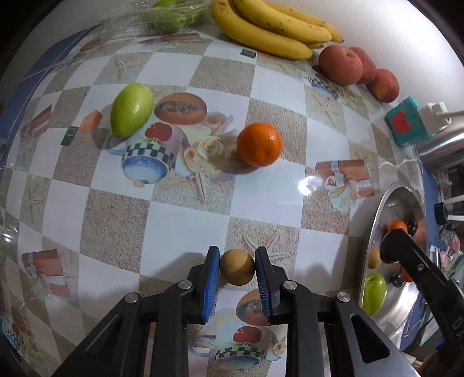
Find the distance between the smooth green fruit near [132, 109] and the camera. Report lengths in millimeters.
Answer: 111 mm
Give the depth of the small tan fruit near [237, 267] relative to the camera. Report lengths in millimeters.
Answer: 112 mm
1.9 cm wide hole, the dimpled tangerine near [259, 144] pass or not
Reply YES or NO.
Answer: NO
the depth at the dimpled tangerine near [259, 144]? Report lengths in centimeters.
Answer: 12.5 cm
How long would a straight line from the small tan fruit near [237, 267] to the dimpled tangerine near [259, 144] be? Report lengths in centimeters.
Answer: 8.8 cm
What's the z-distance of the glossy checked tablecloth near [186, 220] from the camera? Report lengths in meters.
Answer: 0.138 m
